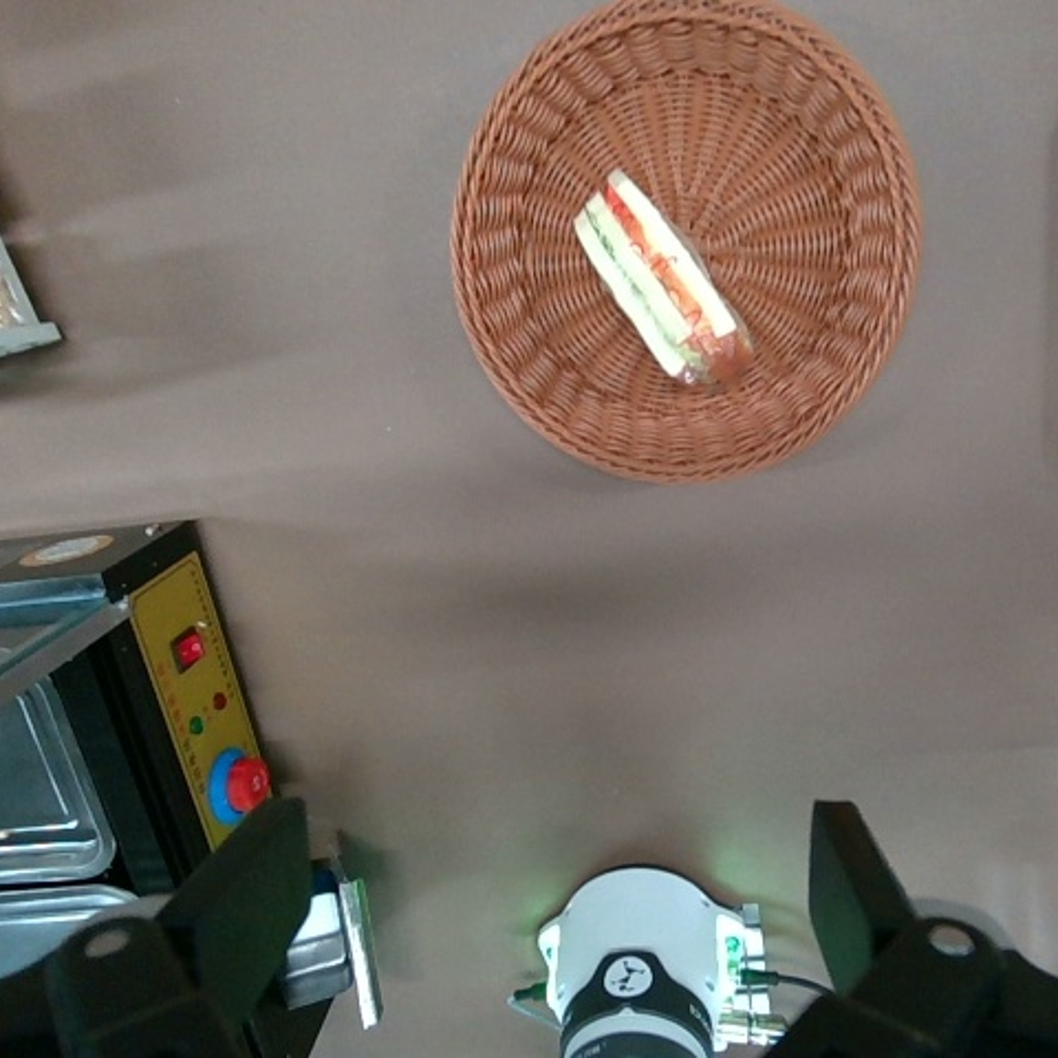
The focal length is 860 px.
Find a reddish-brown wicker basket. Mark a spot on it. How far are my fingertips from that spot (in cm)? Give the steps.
Where the fingertips would meet: at (566, 814), depth: about 16.3 cm
Reddish-brown wicker basket: at (728, 104), depth: about 54.1 cm
Ahead = object depth - fingertip depth = 54.1 - 16.3 = 37.8 cm
Right of the fingertips: about 7.5 cm
Down from the fingertips: about -32.9 cm
Straight-line distance = sqrt(ahead^2 + right^2 + down^2) = sqrt(37.8^2 + 7.5^2 + (-32.9)^2) = 50.7 cm
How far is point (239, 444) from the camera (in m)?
0.649
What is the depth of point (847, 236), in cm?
56.1
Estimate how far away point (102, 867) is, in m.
0.646
